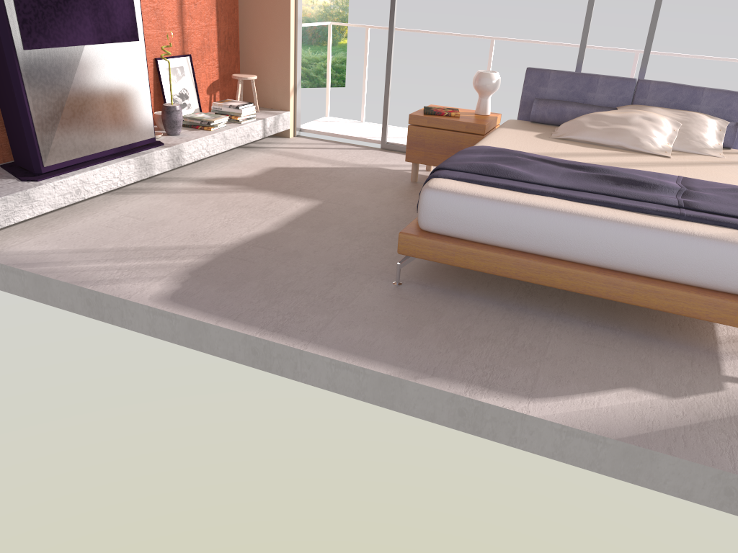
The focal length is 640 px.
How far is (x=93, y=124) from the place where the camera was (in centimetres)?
427

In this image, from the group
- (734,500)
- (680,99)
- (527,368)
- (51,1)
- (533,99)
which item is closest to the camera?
(734,500)

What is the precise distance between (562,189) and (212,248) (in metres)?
2.04

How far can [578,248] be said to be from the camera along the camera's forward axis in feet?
10.2

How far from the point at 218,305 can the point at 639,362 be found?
2025 mm

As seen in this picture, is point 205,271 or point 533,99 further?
point 533,99

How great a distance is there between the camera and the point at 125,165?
4486mm

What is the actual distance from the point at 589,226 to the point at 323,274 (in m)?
1.44

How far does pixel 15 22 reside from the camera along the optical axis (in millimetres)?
3645

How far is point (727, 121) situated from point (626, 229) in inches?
89.5

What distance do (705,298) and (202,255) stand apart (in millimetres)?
2648

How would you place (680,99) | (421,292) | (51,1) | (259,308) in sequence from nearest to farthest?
(259,308) → (421,292) → (51,1) → (680,99)

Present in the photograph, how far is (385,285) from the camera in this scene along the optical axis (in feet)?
11.5

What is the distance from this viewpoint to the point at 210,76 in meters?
6.07

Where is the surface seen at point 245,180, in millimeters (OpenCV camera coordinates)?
(-993, -773, 5133)

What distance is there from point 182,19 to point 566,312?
4.20 metres

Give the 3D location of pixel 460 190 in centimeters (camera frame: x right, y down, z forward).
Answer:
(47, -44, 329)

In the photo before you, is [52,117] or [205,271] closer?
[205,271]

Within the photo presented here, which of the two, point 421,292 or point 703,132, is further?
point 703,132

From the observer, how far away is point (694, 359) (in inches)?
118

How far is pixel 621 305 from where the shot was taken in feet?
11.4

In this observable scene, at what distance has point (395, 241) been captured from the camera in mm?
4119

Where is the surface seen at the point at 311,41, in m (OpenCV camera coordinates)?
(-2.11, -8.65, 23.49)
